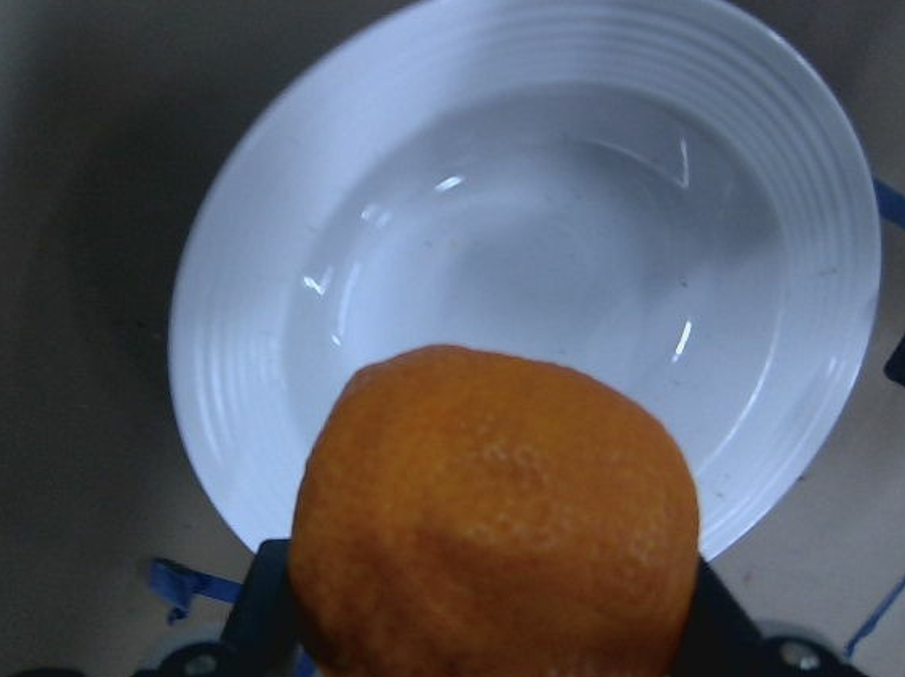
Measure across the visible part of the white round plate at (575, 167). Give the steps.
Real span ~ 21.5 cm
Edges: (184, 255), (878, 267)
Span in the image = sqrt((878 - 184)**2 + (267 - 255)**2) = 694 px
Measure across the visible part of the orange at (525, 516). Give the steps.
Real span ~ 7.0 cm
Edges: (295, 516), (697, 516)
Span in the image = 697 - 295 = 402 px
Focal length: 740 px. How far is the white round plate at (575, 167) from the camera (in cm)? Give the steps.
Depth = focal length * real span / span in the image = 740 * 21.5 / 694 = 22.9 cm
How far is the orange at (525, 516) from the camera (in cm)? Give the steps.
Depth = focal length * real span / span in the image = 740 * 7.0 / 402 = 12.9 cm
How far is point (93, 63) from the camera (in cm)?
21.4
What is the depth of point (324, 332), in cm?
22.9
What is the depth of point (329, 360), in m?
0.232
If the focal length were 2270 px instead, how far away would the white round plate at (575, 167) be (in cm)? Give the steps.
Depth = focal length * real span / span in the image = 2270 * 21.5 / 694 = 70.3 cm
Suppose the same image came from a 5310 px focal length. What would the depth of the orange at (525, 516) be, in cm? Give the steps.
Depth = focal length * real span / span in the image = 5310 * 7.0 / 402 = 92.5 cm
